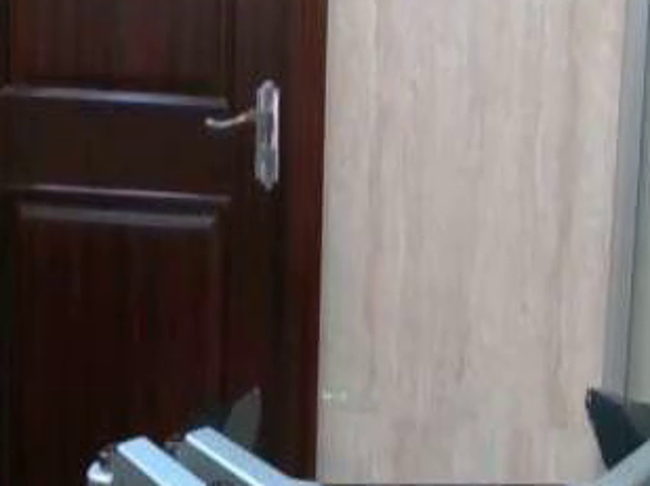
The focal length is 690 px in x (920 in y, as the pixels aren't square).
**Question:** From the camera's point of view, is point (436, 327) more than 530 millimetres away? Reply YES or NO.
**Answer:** YES

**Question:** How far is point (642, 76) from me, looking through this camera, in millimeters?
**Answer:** 1091 millimetres

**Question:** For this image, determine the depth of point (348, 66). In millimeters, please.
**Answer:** 1161 millimetres

